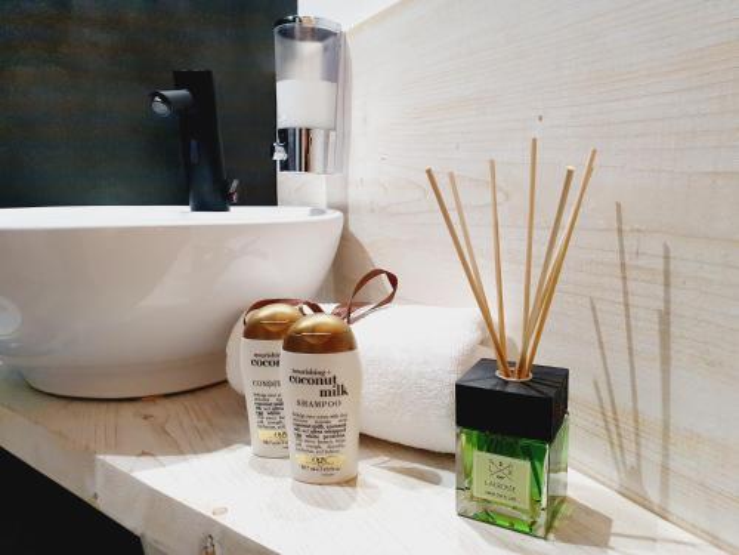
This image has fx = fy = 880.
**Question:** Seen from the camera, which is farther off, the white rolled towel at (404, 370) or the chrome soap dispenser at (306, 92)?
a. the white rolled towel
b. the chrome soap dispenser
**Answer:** b. the chrome soap dispenser

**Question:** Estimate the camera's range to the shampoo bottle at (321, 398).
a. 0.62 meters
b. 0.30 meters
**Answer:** a. 0.62 meters

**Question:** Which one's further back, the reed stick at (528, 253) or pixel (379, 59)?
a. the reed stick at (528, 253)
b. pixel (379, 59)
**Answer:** b. pixel (379, 59)

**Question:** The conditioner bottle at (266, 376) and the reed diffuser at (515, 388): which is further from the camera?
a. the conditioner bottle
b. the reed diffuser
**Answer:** a. the conditioner bottle

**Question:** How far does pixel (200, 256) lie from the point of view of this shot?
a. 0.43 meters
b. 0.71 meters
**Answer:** b. 0.71 meters

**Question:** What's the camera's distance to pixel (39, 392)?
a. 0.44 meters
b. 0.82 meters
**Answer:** b. 0.82 meters

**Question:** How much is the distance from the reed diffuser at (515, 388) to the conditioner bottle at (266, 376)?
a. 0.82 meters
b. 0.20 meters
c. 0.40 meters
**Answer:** b. 0.20 meters

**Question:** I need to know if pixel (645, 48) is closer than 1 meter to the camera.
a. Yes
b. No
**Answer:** a. Yes

